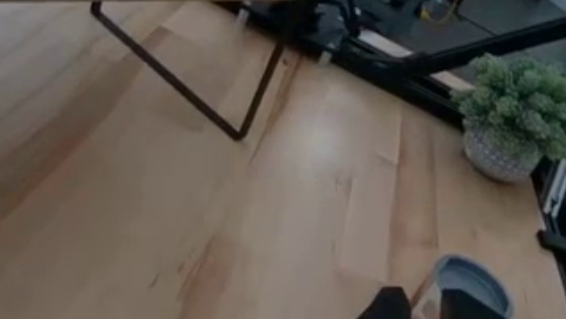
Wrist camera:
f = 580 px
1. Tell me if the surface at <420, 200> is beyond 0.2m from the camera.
yes
